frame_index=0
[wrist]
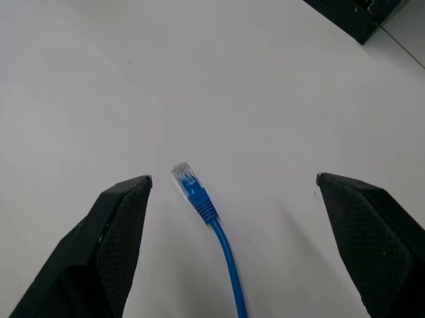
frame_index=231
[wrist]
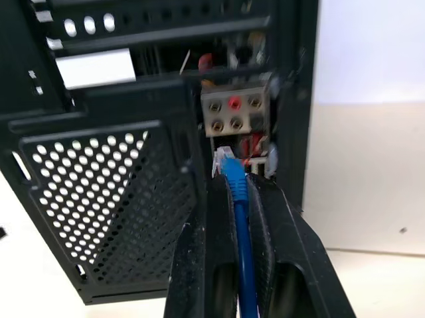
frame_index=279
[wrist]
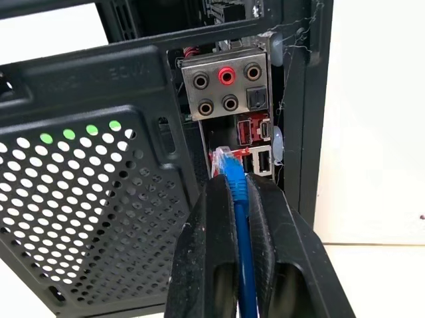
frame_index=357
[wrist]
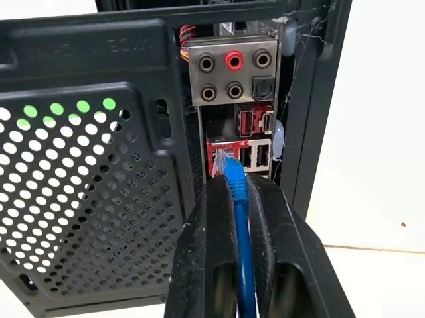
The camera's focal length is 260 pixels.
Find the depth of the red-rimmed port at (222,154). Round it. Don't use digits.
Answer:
twelve centimetres
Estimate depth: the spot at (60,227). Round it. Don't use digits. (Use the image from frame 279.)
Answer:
fourteen centimetres
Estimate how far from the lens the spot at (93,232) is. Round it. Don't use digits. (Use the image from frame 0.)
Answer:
six centimetres
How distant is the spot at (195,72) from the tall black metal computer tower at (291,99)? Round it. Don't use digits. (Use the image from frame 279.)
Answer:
four centimetres
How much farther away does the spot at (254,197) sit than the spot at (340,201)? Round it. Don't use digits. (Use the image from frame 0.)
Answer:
eight centimetres
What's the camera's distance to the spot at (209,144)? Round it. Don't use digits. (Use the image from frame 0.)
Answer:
eighteen centimetres
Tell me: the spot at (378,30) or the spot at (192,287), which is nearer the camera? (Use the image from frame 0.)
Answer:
the spot at (192,287)
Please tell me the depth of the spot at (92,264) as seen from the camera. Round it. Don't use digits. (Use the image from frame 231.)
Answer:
twenty centimetres
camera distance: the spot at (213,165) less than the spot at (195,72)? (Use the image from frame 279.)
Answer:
nope
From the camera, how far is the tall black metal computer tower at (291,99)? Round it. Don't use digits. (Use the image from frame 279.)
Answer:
twelve centimetres
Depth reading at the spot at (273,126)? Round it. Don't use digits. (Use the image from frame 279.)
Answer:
thirteen centimetres
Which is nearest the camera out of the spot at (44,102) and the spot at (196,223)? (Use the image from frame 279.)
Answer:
the spot at (196,223)
